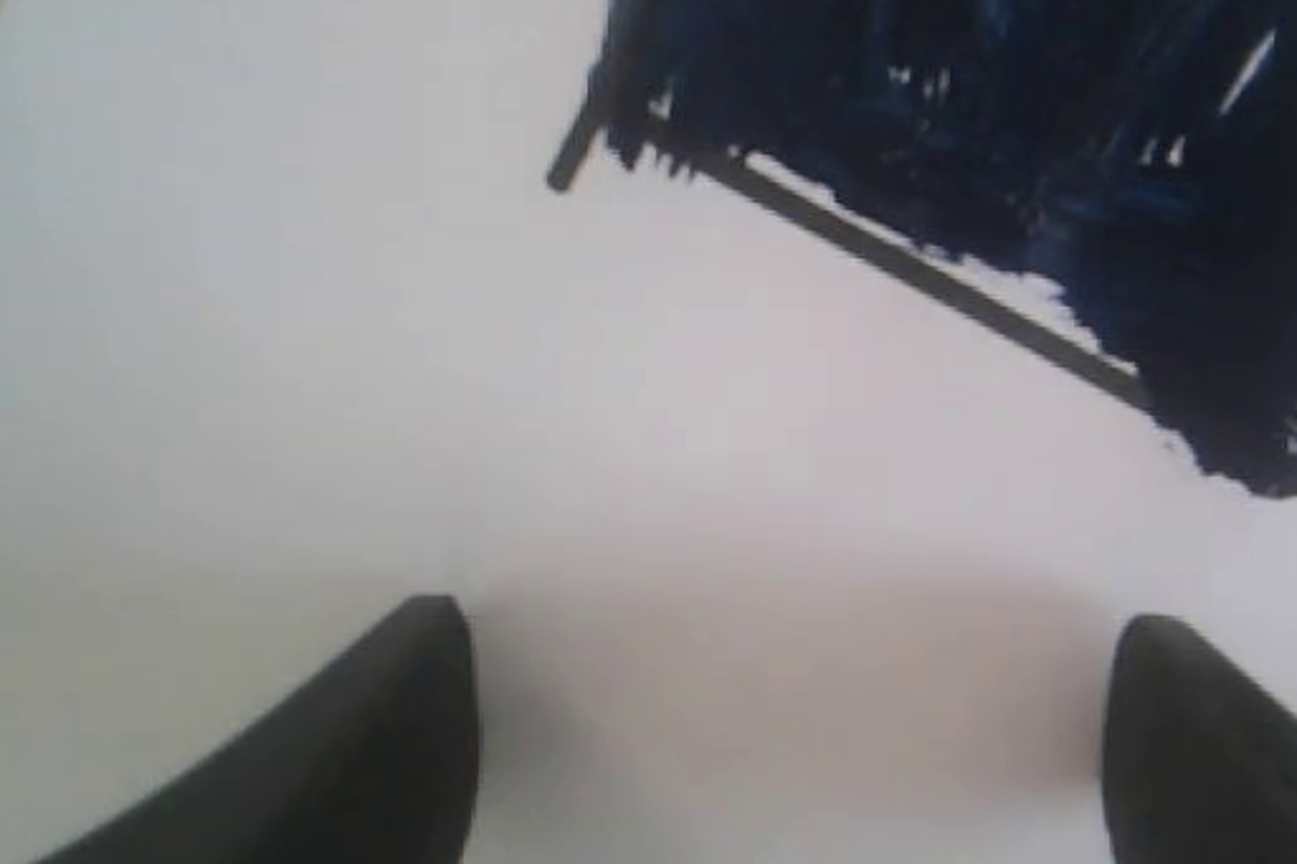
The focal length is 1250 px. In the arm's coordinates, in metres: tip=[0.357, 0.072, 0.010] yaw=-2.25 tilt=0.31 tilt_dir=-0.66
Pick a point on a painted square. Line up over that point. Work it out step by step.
Painted square: at (1062, 112)
Where the gripper would land: (798, 740)
Error right in the image ≈ 0.024 m
Error up in the image ≈ 0.064 m
Image right, in the arm's axes = (cos(yaw), sin(yaw)) = (cos(-2.25), sin(-2.25)) = (-0.628, -0.778)
Image up, in the arm's axes = (-sin(yaw), cos(yaw)) = (0.778, -0.628)
Move = error right · image right + error up · image up = 0.024 · (-0.628, -0.778) + 0.064 · (0.778, -0.628) = (0.035, -0.059) m
New position = tip + move = (0.357, 0.072) + (0.035, -0.059) = (0.392, 0.013) m
Length of the move = √(0.035² + (-0.059)²) = 0.069 m
Lined up before the move (within 0.02 m)? 0.069 ≥ 0.02, so no
